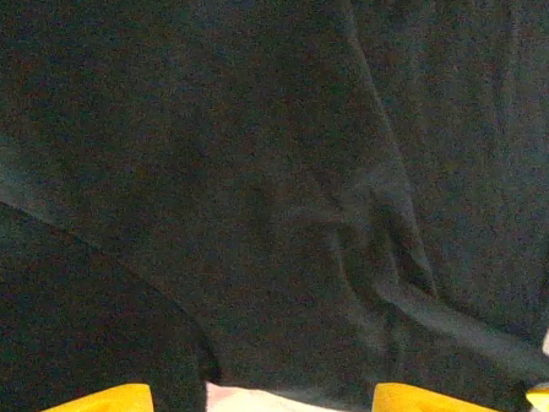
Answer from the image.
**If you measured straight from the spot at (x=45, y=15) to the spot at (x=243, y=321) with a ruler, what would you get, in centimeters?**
Roughly 16.8 cm.

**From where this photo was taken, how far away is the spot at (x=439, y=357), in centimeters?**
Depth: 38.9 cm.

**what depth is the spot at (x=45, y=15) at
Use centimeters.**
Approximately 18.4 cm.

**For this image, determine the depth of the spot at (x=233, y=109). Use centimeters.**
I'd say 24.3 cm.

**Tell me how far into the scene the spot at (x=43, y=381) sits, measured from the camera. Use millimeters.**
190 mm.

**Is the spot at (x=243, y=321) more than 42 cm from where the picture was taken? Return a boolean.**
False

